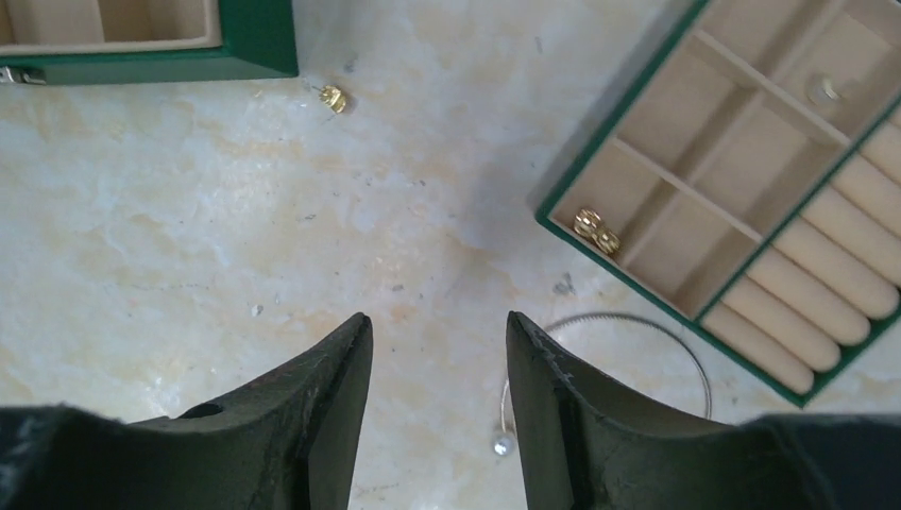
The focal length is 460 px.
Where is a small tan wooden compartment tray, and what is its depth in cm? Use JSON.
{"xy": [733, 170], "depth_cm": 21.2}
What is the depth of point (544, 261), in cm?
23.6
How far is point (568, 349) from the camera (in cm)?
24.6
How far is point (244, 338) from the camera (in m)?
0.269
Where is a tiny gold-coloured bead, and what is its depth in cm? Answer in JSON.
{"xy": [333, 96], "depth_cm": 22.8}
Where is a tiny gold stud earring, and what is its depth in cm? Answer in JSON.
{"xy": [590, 227], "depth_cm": 22.2}
